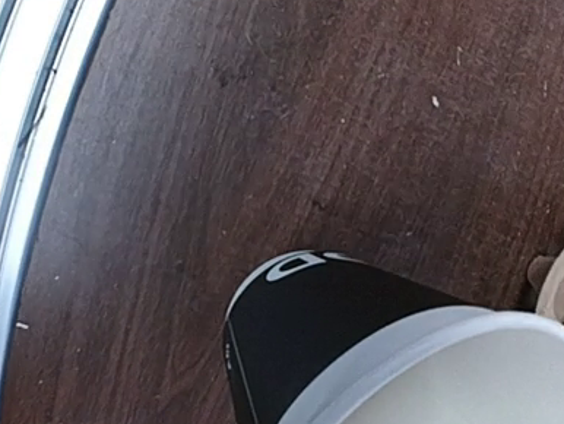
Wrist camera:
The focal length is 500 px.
[INFO] estimated depth of pixel (462, 136): 0.23 meters
[INFO] pixel (224, 72) to pixel (290, 209) dist: 0.07 meters
[INFO] lens-to-pixel (290, 209) distance: 0.23 meters
[INFO] distance from camera to pixel (484, 119): 0.23 meters
[INFO] shallower of pixel (488, 62) and pixel (5, 19): Pixel (5, 19)
[INFO] lens-to-pixel (224, 72) distance: 0.21 meters
